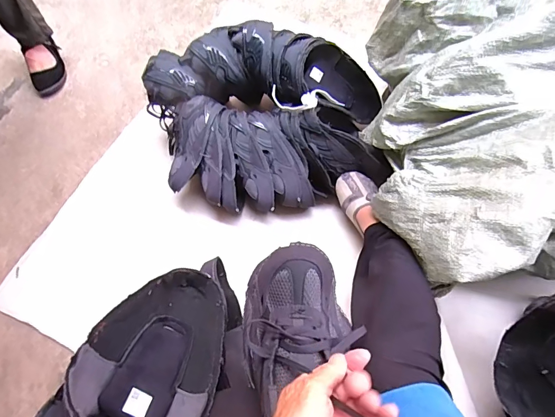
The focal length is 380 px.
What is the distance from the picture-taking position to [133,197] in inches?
36.45

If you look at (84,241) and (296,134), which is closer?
(296,134)

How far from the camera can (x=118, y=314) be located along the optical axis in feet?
1.506

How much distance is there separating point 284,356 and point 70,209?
0.749m

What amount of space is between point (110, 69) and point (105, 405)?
1027 millimetres

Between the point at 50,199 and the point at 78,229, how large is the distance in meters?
0.129

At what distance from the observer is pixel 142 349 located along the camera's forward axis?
0.476 m

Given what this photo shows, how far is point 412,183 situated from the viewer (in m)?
0.654

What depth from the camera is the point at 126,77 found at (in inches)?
44.27

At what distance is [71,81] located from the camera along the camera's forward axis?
1133mm

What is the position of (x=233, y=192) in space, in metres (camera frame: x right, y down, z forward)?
(-0.094, -0.035, 0.809)

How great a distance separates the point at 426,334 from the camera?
43.7cm

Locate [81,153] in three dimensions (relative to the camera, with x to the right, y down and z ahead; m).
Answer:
(-0.520, -0.145, 0.999)

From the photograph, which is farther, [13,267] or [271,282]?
[13,267]

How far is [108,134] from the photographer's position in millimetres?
1026

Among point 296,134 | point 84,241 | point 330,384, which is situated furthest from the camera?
point 84,241

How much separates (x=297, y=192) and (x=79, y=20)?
1.049m

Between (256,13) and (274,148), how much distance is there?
64.8 cm

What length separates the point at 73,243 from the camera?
0.894 meters

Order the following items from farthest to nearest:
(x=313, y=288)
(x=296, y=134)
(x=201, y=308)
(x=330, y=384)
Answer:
(x=296, y=134), (x=201, y=308), (x=313, y=288), (x=330, y=384)

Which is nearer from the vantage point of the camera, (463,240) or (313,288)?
(313,288)

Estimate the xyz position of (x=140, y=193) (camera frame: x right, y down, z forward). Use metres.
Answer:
(-0.336, -0.036, 0.927)

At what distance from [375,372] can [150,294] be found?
0.294m
